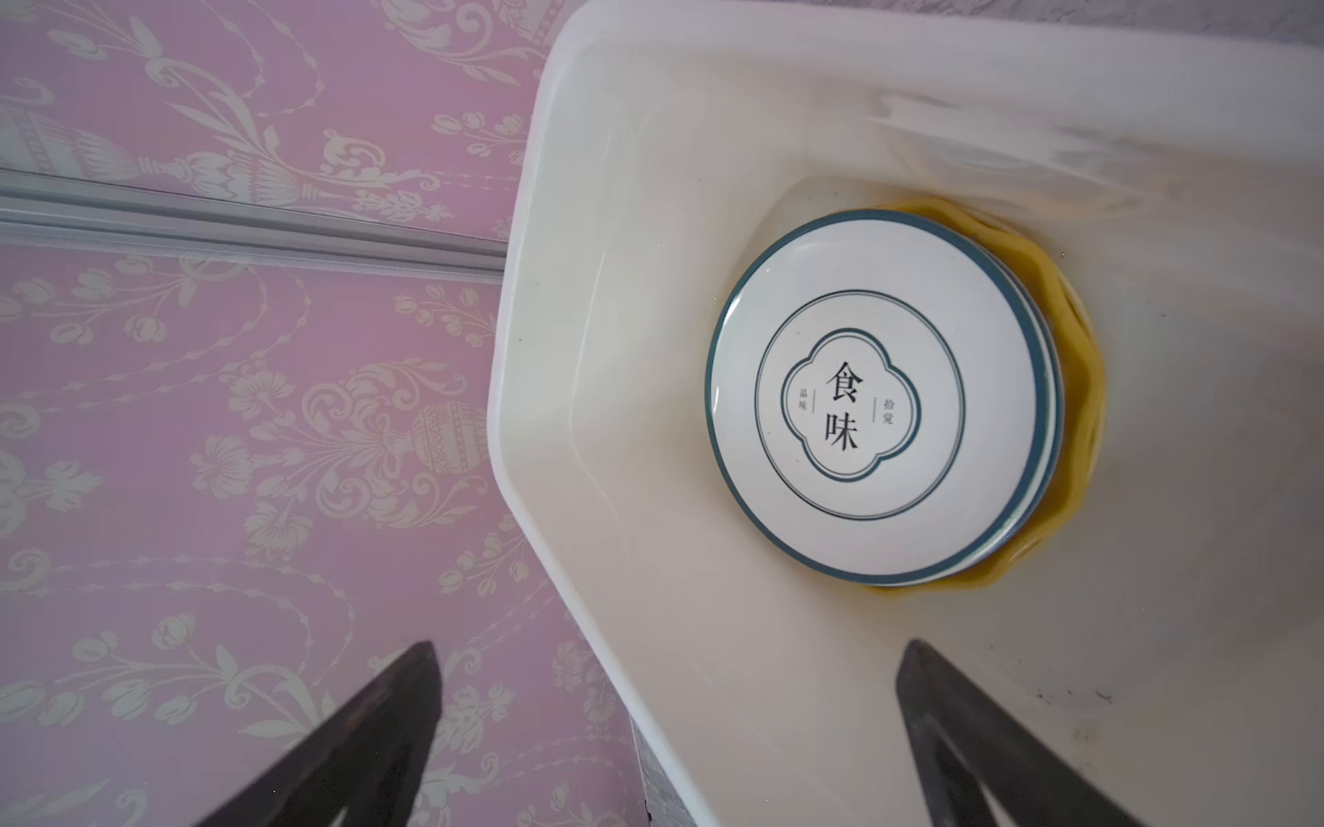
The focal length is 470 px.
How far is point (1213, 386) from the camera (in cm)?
18.5
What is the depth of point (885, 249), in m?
0.22
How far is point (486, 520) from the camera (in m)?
0.54
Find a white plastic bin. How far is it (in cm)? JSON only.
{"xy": [724, 122], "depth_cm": 21.5}
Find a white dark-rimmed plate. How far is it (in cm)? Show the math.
Position in the image: (885, 383)
Edge pixels: (720, 318), (1046, 481)
Size in the image = sqrt((1046 - 720)^2 + (481 - 318)^2) = 364 px
True size ≈ 17.9 cm
Distance = focal length * true size / size in the image = 470 * 17.9 / 364 = 23.1 cm
